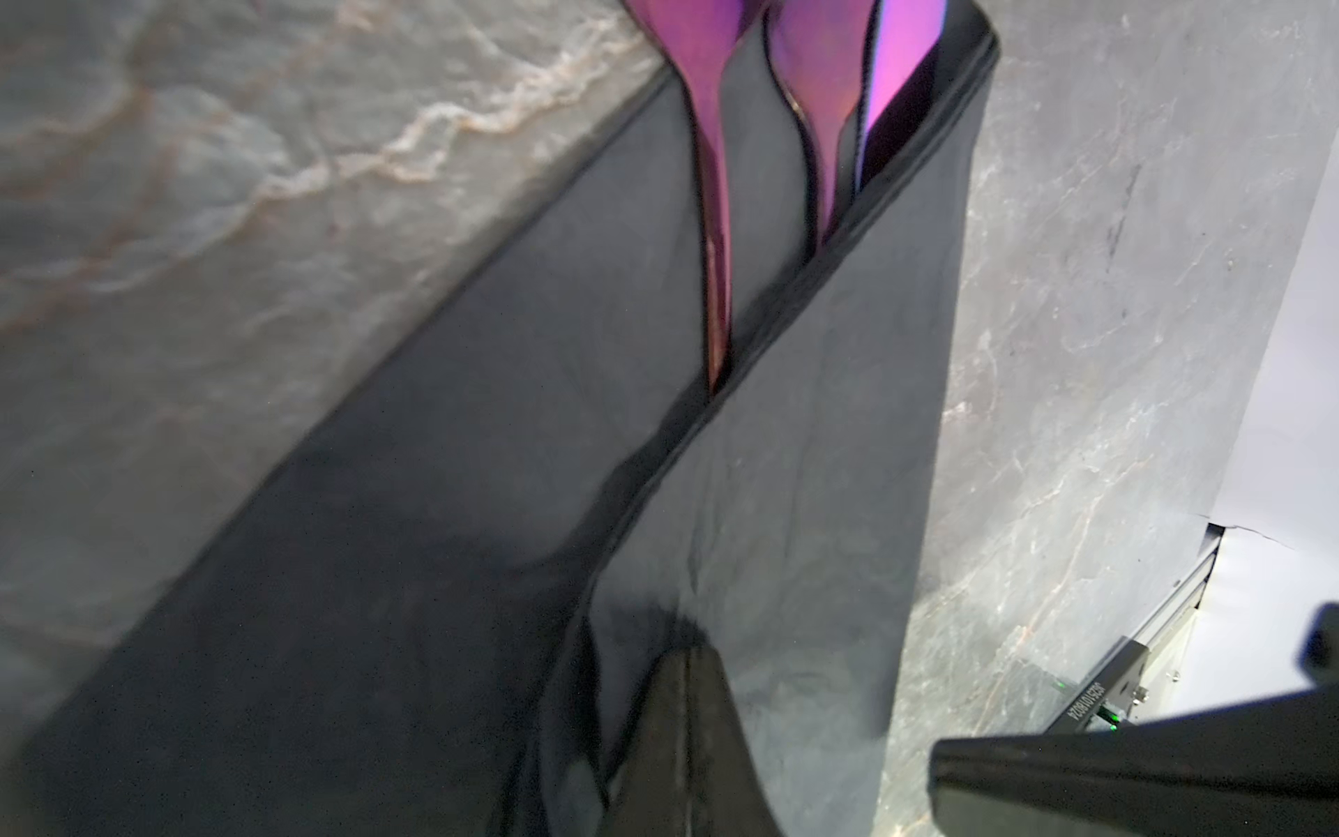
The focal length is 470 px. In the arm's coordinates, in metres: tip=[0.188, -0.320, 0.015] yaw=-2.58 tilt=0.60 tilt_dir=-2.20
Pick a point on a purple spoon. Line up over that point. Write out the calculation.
Purple spoon: at (699, 30)
Where the gripper would land: (663, 670)
Error right in the picture ≈ 0.004 m
Error up in the picture ≈ 0.105 m
Picture right, in the arm's axes = (cos(yaw), sin(yaw)) = (cos(-2.58), sin(-2.58)) = (-0.846, -0.533)
Picture up, in the arm's axes = (-sin(yaw), cos(yaw)) = (0.533, -0.846)
Move = error right * picture right + error up * picture up = 0.004 * (-0.846, -0.533) + 0.105 * (0.533, -0.846) = (0.053, -0.091) m
New position = tip + move = (0.188, -0.320) + (0.053, -0.091) = (0.241, -0.411) m
Distance to move = sqrt(0.053^2 + (-0.091)^2) = 0.105 m
Already lined up (within 0.02 m)? 0.105 >= 0.02, so no
